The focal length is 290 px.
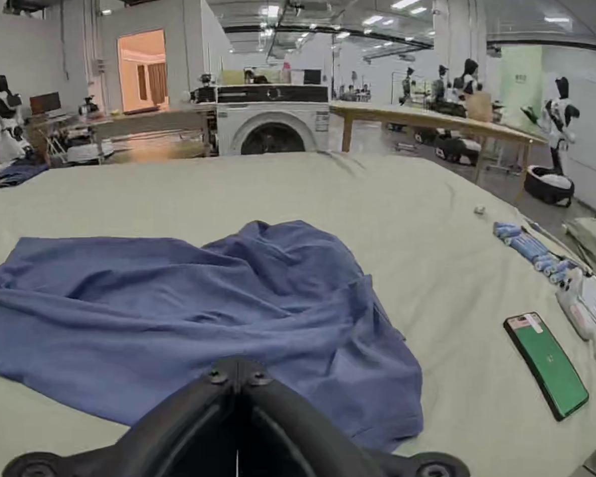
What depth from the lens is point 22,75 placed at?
287.1 centimetres

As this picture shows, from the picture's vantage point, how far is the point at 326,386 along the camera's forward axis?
0.226 m

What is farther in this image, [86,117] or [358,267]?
[86,117]

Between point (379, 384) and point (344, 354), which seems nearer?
point (379, 384)

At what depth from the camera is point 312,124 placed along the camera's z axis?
1.448 meters

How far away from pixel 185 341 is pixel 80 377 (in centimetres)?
11.7

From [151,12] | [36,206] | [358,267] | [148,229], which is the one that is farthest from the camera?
[151,12]

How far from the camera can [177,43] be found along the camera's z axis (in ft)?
15.886

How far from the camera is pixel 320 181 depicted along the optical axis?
0.772m

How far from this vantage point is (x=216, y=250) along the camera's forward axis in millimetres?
386

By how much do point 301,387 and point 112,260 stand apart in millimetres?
327

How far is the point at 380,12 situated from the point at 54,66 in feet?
27.703

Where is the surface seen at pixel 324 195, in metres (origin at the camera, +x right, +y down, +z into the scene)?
(0.064, -0.100, 0.679)

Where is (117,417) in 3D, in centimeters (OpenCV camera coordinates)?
(-14.7, 16.0, 18.2)

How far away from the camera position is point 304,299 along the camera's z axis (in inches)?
13.41

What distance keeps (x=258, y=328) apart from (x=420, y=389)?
17.1 centimetres

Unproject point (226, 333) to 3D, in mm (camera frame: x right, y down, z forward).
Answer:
(-69, 96, 272)

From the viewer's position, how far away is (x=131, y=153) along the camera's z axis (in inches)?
70.84

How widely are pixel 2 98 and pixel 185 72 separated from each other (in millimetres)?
4009

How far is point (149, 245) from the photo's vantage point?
1.299 feet

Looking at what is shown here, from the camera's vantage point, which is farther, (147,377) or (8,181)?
(8,181)

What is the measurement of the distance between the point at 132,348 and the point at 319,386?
0.187 metres

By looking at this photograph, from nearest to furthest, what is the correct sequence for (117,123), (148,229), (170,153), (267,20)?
(148,229) < (117,123) < (170,153) < (267,20)
